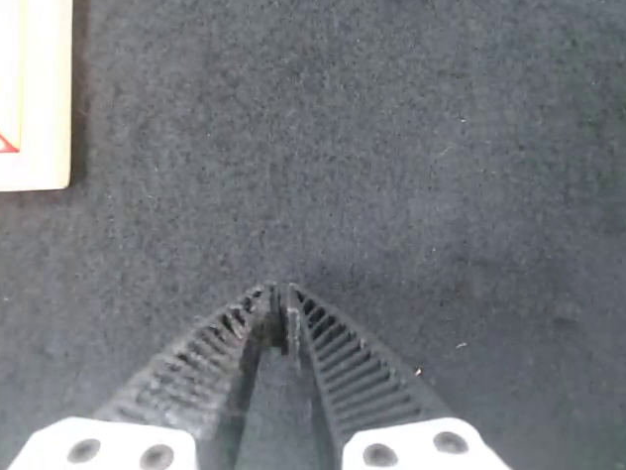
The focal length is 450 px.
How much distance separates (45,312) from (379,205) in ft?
0.36

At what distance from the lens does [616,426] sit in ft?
0.45

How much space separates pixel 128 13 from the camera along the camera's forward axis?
5.72 inches

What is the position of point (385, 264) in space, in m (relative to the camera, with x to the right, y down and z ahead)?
(0.023, 0.009, 0.141)

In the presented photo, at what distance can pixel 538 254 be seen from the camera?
0.461 ft

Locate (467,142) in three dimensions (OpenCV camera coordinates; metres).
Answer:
(0.048, -0.029, 0.142)

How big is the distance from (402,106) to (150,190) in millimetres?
85

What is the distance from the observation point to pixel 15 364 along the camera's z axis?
0.14m

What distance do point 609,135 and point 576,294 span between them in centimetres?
5.1

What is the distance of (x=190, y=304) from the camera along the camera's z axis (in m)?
0.14

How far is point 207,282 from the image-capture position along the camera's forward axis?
142mm

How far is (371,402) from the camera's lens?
0.283 ft

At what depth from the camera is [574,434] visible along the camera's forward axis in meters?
0.14

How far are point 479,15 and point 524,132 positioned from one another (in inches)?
1.56

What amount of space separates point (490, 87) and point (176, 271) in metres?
0.12

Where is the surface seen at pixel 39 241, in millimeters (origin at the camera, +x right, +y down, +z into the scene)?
(-87, 2, 143)

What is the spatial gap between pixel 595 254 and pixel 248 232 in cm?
10.8

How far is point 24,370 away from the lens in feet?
0.46
